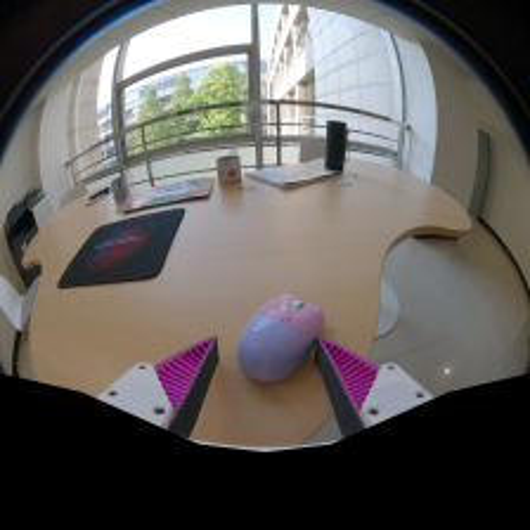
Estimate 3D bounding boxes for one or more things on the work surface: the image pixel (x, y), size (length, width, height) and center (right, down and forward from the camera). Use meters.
pink and purple mouse: [278, 339]; [0.086, 0.058, 0.041]; [0.014, 0.071, 0.183] m

